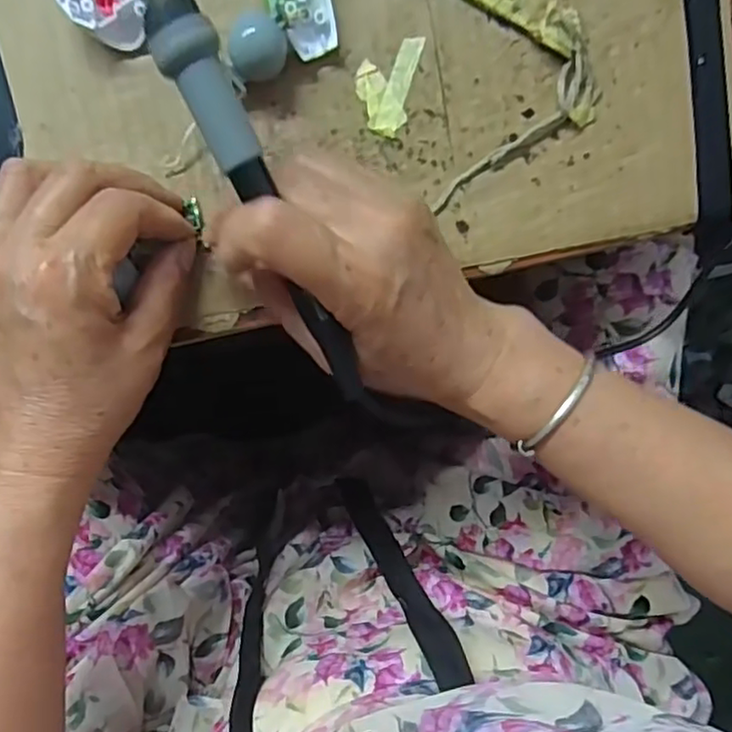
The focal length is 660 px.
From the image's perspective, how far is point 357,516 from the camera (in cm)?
43.9

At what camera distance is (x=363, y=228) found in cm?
25.2

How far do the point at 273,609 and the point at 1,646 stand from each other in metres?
0.175

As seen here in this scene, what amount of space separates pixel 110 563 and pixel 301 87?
0.279 metres

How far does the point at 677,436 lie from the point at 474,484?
0.163m

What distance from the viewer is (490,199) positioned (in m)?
0.327

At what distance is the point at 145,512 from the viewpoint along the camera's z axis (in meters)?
0.430

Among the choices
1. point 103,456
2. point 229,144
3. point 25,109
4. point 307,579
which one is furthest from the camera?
point 307,579

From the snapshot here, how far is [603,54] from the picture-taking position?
0.329 meters

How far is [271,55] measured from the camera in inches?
12.10

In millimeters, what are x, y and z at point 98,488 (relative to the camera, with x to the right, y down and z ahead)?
(-170, 80, 406)

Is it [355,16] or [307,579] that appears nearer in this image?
[355,16]

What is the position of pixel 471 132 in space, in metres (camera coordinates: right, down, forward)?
(0.048, -0.102, 0.326)

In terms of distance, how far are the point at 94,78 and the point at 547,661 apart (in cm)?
36.1

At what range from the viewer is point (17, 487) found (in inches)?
9.95

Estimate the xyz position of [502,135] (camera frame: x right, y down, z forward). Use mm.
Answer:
(62, -101, 326)

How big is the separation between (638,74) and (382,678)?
309 mm

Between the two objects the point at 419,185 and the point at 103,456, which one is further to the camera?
the point at 419,185

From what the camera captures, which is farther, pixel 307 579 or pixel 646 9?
pixel 307 579

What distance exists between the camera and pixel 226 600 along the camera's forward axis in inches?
16.07

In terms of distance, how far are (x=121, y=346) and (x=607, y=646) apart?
1.079 ft

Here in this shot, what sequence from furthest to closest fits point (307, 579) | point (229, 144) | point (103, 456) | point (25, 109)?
point (307, 579) → point (25, 109) → point (103, 456) → point (229, 144)

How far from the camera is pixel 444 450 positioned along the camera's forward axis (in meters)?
0.484
